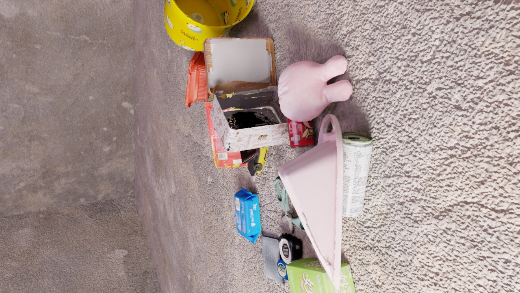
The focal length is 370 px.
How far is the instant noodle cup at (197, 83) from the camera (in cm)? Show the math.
Edge pixels: (197, 51), (197, 101)
Actual size ≈ 16.5 cm
Apparent size = 101 - 51 = 50 px
Depth = focal length × actual size / apparent size = 370 × 16.5 / 50 = 122.1 cm
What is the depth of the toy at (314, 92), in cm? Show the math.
Edge pixels: (277, 88), (352, 88)
Actual size ≈ 14.6 cm
Apparent size = 352 - 277 = 75 px
Depth = focal length × actual size / apparent size = 370 × 14.6 / 75 = 72.0 cm
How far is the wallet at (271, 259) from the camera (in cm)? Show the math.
Edge pixels: (268, 237), (275, 281)
Actual size ≈ 12.5 cm
Apparent size = √((275 - 268)² + (281 - 237)²) = 45 px
Depth = focal length × actual size / apparent size = 370 × 12.5 / 45 = 102.8 cm
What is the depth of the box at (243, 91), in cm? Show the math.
Edge pixels: (237, 38), (253, 149)
Actual size ≈ 26.5 cm
Apparent size = √((253 - 237)² + (149 - 38)²) = 112 px
Depth = focal length × actual size / apparent size = 370 × 26.5 / 112 = 87.5 cm
